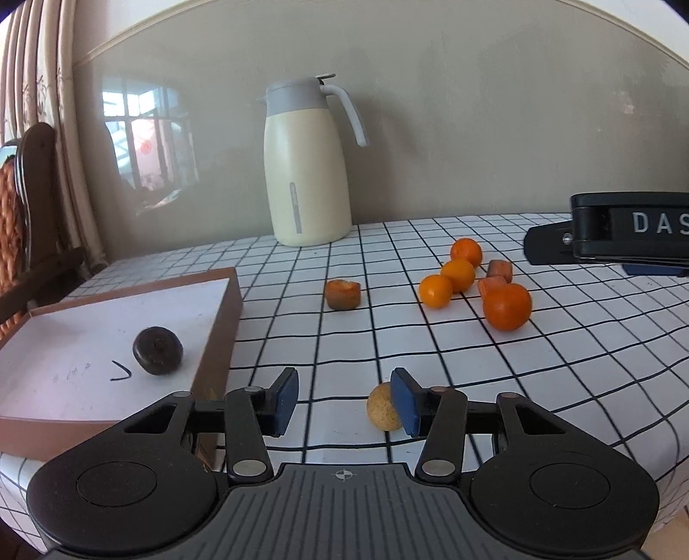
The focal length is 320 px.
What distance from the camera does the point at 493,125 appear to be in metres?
0.532

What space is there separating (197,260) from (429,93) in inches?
20.91

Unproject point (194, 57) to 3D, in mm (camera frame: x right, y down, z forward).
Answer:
(-309, -494, 472)

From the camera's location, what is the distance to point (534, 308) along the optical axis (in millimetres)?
269

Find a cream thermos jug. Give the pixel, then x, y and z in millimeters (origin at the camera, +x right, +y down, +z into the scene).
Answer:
(306,172), at (-57, -187, 454)

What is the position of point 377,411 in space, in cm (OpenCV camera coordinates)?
(1.8, 6.1, 16.7)

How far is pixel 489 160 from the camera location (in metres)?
0.564

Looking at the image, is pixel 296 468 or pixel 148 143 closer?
pixel 296 468

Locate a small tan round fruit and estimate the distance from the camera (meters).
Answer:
[382, 407], 0.165 meters

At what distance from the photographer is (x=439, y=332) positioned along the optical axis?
25.9cm

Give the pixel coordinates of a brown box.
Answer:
[222,344]

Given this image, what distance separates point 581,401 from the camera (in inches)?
6.36

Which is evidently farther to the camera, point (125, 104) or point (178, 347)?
point (125, 104)

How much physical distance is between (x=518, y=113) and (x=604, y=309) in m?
0.488

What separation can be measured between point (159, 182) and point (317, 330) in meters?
0.560

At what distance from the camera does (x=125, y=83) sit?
47.8 cm

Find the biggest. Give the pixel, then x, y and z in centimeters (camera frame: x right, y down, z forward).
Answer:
(506, 306), at (12.8, 0.7, 23.1)

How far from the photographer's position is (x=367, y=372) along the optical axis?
226mm

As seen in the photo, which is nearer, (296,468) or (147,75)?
(296,468)

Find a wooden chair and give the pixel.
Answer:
[31, 206]

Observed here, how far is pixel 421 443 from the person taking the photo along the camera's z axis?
164 mm

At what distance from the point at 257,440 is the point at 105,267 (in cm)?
81.2
